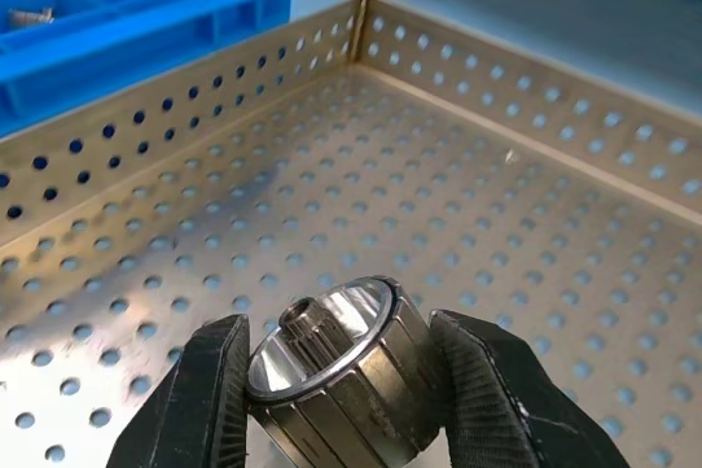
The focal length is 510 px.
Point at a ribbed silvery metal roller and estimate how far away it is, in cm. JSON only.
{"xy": [349, 389], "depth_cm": 8.4}
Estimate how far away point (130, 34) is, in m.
0.185
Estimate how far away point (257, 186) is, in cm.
22.0
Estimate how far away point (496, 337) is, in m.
0.082
